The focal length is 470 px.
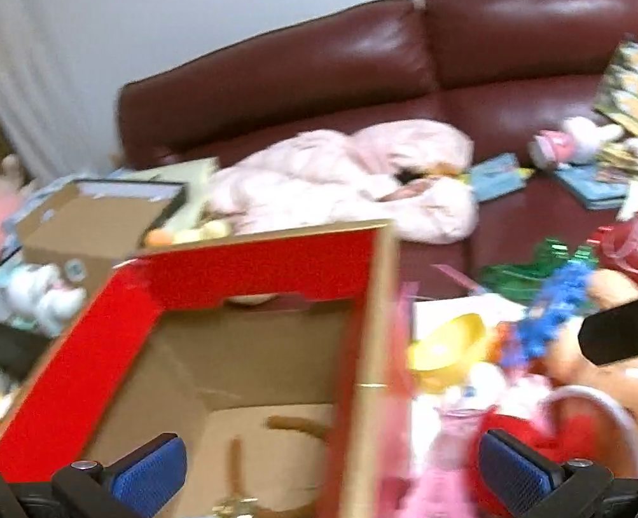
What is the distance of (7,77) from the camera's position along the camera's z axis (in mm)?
1249

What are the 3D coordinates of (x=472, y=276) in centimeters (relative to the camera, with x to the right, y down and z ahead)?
(25.5, 2.6, 76.2)

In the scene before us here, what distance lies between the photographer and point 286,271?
16.37 inches

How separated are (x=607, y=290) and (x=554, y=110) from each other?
0.78m

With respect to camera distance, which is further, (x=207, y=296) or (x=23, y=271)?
(x=23, y=271)

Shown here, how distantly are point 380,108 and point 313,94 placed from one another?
17.0 cm

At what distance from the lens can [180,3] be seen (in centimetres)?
128.6

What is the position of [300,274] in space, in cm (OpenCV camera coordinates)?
(-1.6, 1.3, 41.6)

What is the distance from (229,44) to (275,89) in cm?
30.7

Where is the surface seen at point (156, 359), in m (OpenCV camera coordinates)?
(-0.174, 0.104, 0.480)

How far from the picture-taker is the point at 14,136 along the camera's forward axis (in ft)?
4.27

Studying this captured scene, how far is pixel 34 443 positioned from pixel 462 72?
1.15 metres

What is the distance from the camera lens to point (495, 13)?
0.99 meters

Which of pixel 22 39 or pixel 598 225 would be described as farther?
pixel 22 39

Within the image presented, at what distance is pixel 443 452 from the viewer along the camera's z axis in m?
0.36

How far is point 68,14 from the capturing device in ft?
4.39

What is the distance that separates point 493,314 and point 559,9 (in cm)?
86.0

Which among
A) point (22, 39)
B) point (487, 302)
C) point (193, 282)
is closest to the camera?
point (193, 282)

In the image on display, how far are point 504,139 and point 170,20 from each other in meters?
1.05

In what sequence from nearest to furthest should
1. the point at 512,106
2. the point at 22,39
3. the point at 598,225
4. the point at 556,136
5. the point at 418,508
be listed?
the point at 418,508, the point at 598,225, the point at 556,136, the point at 512,106, the point at 22,39

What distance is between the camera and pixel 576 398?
0.32 m

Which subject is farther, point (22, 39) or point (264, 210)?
point (22, 39)

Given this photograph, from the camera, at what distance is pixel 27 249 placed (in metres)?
0.88
